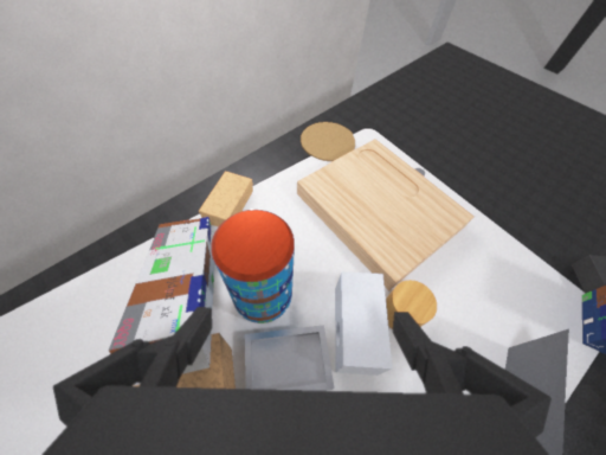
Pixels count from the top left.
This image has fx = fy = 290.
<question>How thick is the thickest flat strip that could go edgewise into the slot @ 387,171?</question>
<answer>3.1 cm</answer>
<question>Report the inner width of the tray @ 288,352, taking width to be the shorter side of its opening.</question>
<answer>4.6 cm</answer>
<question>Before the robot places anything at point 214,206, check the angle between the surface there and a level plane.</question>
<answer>0 deg</answer>
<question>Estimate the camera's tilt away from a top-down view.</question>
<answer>33 deg</answer>
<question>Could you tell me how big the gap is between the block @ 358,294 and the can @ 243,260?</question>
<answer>4.9 cm</answer>
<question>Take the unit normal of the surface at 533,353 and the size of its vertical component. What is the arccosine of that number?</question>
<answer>90 deg</answer>
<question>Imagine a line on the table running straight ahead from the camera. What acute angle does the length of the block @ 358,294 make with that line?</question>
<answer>1 deg</answer>
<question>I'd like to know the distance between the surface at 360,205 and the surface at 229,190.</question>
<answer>17.0 cm</answer>
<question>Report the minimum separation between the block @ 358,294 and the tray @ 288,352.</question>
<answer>0.6 cm</answer>
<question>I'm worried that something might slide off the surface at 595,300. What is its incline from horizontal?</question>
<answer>90 deg</answer>
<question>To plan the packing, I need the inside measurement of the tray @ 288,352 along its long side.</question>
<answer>6.9 cm</answer>
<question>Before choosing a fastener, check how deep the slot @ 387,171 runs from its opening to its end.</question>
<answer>0.3 cm</answer>
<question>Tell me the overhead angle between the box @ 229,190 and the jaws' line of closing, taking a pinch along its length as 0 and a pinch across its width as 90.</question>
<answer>72 deg</answer>
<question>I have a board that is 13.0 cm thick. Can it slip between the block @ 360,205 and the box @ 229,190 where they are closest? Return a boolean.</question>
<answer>false</answer>
